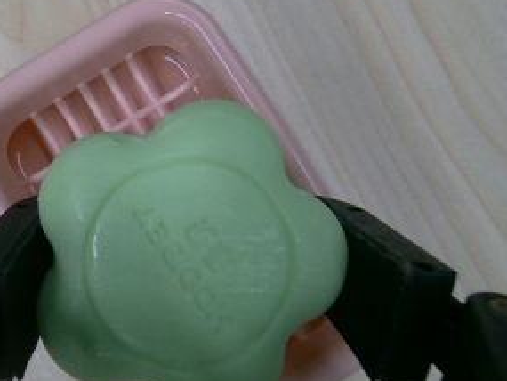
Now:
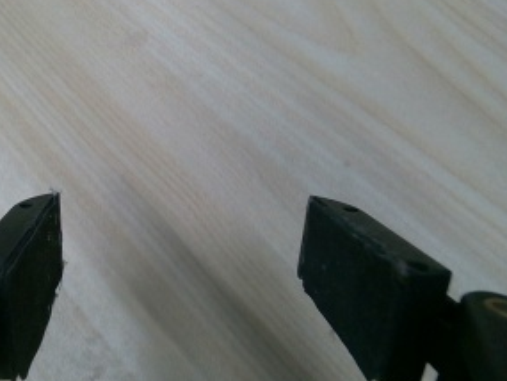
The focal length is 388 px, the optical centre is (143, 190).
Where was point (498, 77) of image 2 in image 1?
out of view
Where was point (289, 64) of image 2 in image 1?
out of view
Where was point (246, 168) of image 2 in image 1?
out of view
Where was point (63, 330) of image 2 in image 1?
out of view
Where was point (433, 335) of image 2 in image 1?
on the gripper
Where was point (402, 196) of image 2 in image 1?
out of view
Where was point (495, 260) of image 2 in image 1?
out of view
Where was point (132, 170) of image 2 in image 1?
out of view
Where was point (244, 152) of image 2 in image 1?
out of view
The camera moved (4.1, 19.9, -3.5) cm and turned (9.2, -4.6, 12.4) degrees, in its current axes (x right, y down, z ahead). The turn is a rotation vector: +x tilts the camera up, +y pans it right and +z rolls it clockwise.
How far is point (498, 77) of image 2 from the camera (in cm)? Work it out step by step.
Same point in image 1: out of view, so can't triangulate
Depth by eye ≈ 12.9 cm
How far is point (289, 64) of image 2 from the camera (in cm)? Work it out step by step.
Same point in image 1: out of view, so can't triangulate
Depth by eye ≈ 13.8 cm
